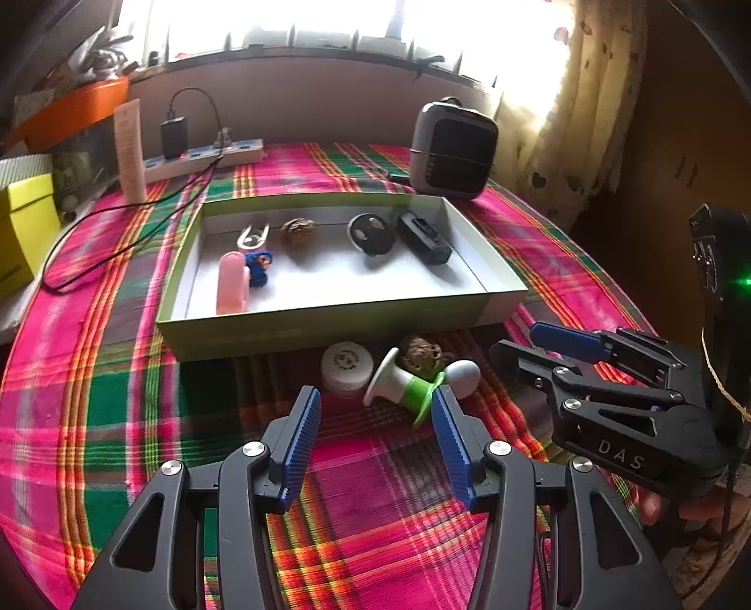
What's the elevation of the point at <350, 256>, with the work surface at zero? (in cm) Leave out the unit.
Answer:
0.0
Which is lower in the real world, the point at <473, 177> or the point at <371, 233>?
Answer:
point at <371, 233>
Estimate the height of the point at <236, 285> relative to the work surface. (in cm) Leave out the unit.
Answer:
2.7
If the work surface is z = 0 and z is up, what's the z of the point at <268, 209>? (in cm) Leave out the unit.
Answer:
2.2
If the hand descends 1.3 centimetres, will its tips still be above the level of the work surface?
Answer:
yep
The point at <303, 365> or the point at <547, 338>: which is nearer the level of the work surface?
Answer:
point at <303, 365>
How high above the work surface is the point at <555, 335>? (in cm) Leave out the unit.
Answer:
3.6
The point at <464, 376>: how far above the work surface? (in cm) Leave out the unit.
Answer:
2.0
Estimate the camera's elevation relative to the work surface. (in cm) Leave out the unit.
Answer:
14.2
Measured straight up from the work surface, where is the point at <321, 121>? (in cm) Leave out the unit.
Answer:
3.4
